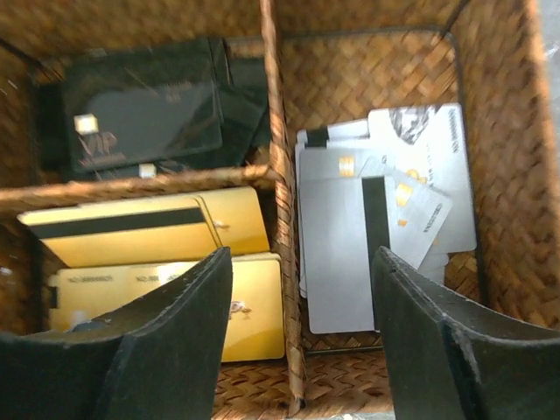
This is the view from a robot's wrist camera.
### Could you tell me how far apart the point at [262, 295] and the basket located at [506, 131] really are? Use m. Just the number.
0.150

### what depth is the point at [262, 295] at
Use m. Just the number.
0.210

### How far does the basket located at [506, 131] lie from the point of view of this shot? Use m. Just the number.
0.176

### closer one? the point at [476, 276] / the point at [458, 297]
point at [458, 297]

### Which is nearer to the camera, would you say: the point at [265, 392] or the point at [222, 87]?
point at [265, 392]

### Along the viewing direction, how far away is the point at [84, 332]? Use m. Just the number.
0.072

